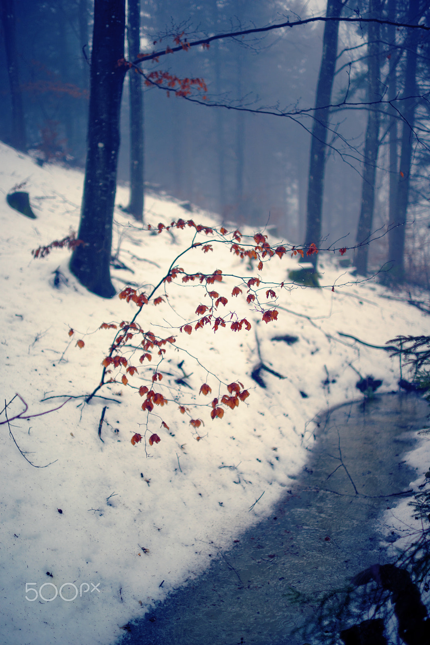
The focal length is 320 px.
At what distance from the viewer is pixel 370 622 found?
8.34ft

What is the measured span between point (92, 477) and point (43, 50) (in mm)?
26399

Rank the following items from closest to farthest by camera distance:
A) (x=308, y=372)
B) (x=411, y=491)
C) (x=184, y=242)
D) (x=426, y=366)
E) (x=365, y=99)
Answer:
(x=411, y=491), (x=308, y=372), (x=426, y=366), (x=184, y=242), (x=365, y=99)

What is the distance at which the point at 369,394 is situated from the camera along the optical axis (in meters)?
6.44

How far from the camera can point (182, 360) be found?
16.9 feet

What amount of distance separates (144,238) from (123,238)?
897 mm

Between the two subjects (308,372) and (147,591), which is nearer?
(147,591)

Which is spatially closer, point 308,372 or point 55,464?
point 55,464

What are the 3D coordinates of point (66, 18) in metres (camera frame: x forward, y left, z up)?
(19.36, 8.89, 18.17)

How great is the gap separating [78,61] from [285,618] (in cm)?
2841

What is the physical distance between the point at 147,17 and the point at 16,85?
7476mm

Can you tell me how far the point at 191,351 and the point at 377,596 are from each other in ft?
12.2

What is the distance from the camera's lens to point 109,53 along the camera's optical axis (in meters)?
4.92

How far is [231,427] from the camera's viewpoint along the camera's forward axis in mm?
4574

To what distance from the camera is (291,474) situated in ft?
14.4

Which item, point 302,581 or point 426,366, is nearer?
point 302,581

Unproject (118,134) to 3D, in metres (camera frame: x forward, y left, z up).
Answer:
(5.24, 1.56, 3.05)

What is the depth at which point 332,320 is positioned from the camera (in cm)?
797

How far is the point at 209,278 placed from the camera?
3.41 metres

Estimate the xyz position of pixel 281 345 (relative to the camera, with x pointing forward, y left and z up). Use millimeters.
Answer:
(6586, -1350, -472)

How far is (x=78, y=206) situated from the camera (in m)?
10.0

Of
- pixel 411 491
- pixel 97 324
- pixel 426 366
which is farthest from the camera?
pixel 426 366

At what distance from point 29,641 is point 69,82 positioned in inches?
972
